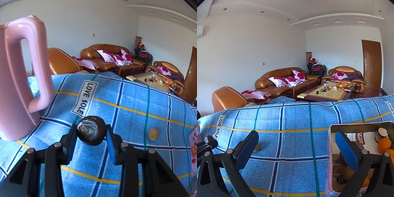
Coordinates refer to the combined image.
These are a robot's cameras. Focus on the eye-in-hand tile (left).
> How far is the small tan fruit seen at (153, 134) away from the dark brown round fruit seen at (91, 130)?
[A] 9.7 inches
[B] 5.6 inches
B
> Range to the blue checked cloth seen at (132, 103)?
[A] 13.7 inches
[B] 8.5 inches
B
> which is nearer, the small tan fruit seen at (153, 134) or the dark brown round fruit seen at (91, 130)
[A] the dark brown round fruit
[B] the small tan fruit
A
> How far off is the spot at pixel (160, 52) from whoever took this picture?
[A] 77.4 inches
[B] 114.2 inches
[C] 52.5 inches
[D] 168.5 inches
B
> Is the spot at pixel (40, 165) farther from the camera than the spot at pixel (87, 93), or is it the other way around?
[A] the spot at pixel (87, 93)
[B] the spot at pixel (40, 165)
A
